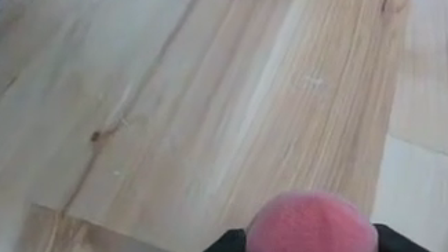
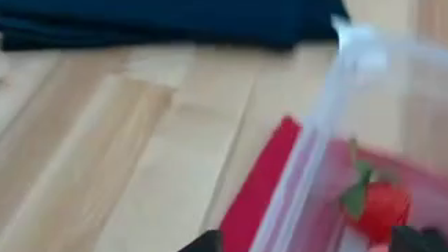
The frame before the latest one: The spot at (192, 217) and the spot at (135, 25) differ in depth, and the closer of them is the spot at (192, 217).
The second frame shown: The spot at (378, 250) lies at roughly 17.7cm from the camera.
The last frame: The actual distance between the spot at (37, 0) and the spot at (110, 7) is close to 4.9cm.
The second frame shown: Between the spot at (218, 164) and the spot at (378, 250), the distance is 9.4cm.
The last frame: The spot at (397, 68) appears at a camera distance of 28.2cm.
